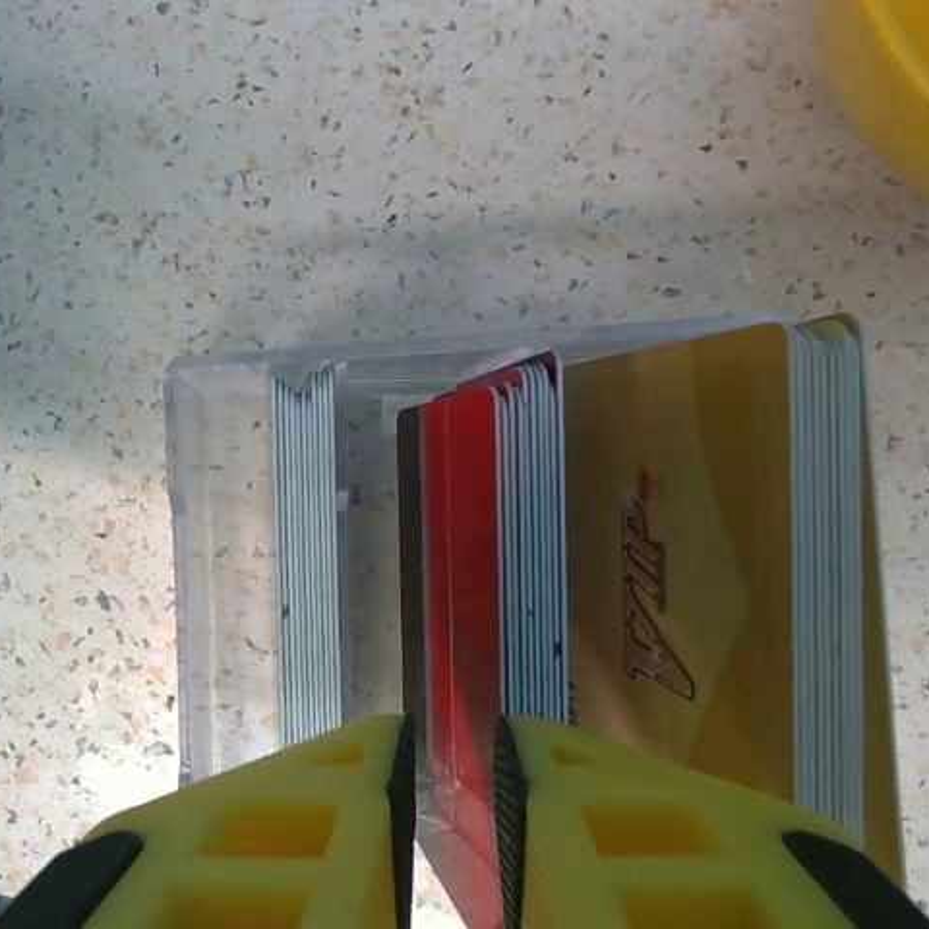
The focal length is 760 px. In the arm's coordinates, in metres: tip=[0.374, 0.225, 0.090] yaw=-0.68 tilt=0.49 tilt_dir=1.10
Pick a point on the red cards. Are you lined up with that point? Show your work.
Red cards: pixel (461, 525)
Going straight down, the gripper lands at: (469, 707)
Gap right in the picture ≈ -0.001 m
Gap up in the picture ≈ 0.026 m
Picture right, in the arm's axes = (cos(yaw), sin(yaw)) = (cos(-0.68), sin(-0.68)) = (0.778, -0.629)
Picture up, in the arm's axes = (-sin(yaw), cos(yaw)) = (0.629, 0.778)
Move = gap right × picture right + gap up × picture up = -0.001 × (0.778, -0.629) + 0.026 × (0.629, 0.778) = (0.016, 0.021) m
Goal = tip + move = (0.374, 0.225) + (0.016, 0.021) = (0.390, 0.246) m
Length of the move = √(0.016² + 0.021²) = 0.026 m
Lined up (within 0.02 m)? 0.026 ≥ 0.02, so no
